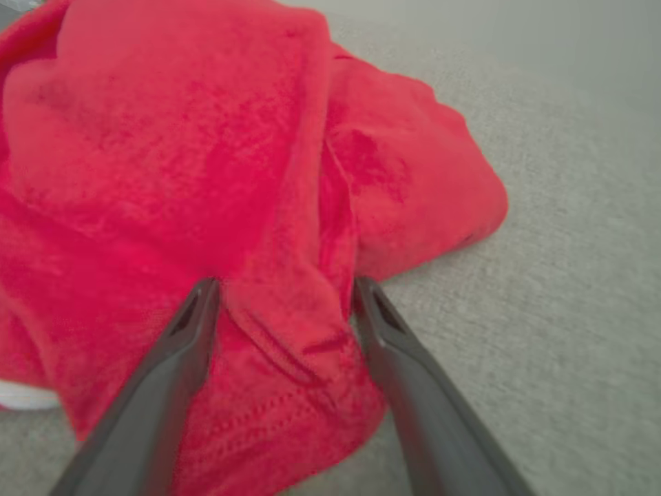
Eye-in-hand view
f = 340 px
**the depth at pixel x=630, y=44? Use centimeters.**
46.8cm

**the depth at pixel x=604, y=68? Use centimeters.**
48.6cm

**the depth at pixel x=494, y=77? Use centimeters.**
21.6cm

**the depth at pixel x=653, y=141? Use centimeters.**
19.1cm

**the depth at pixel x=609, y=147? Use centimeters.**
17.4cm

**the depth at pixel x=572, y=58? Use centimeters.**
48.5cm

**Say how far pixel x=604, y=68 is from pixel x=601, y=90. Use centimeters.**
33.4cm

